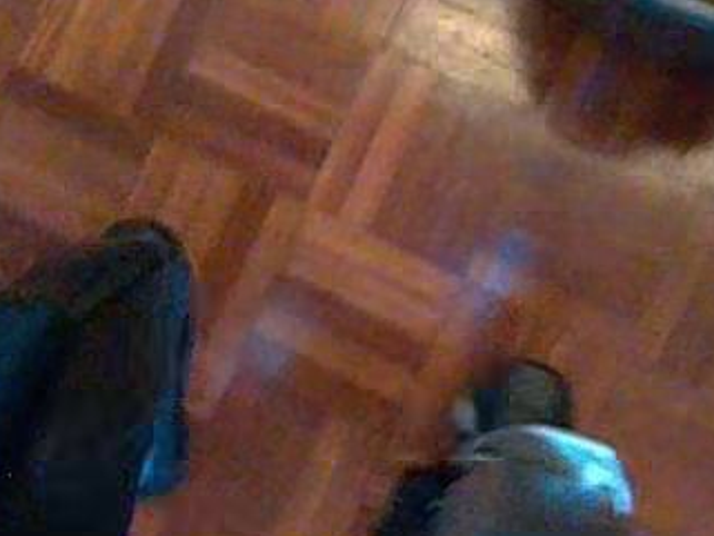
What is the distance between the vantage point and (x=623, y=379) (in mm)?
604

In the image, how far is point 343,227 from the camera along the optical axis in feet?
2.11

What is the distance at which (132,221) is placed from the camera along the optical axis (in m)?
0.63

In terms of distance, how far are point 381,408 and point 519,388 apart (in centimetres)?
11.0

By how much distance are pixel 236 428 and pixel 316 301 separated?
0.11m

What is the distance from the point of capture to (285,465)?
663 millimetres

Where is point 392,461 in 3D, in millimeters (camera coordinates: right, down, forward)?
(26, 135, 645)

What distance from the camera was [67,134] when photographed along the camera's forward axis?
26.81 inches

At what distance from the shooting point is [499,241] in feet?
2.02

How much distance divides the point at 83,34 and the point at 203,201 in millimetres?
151

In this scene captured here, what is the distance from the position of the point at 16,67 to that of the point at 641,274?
475 millimetres

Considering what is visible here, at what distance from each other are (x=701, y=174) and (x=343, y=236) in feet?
0.82

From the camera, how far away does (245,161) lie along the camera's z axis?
65.4cm

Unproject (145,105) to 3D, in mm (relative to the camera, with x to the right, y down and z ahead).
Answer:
(-151, -118, 666)

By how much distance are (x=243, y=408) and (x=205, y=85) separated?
23.2 cm

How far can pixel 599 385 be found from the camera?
60.9cm

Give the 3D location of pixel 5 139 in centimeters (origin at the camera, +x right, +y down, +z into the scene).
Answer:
(-25.6, -9.6, 69.2)

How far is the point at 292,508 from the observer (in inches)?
26.10
